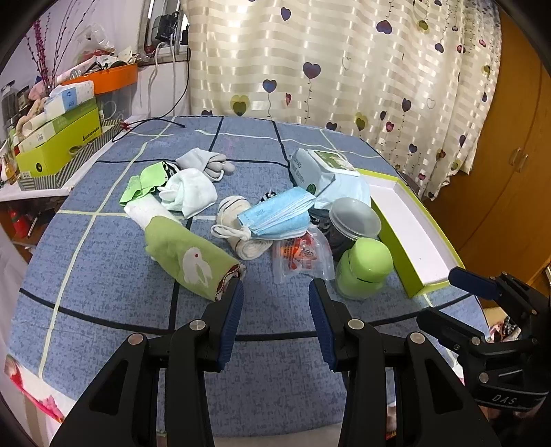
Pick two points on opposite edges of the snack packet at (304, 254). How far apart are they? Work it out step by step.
Physical size ~ 7.1 cm
Edge pixels: (271, 260), (331, 250)
Apparent size = sqrt((331 - 271)**2 + (260 - 250)**2) = 61 px
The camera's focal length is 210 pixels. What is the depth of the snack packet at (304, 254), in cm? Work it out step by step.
Distance from the camera = focal length * physical size / apparent size = 210 * 7.1 / 61 = 24.4 cm
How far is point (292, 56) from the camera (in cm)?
52.4
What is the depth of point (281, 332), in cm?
19.1
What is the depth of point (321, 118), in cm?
70.1
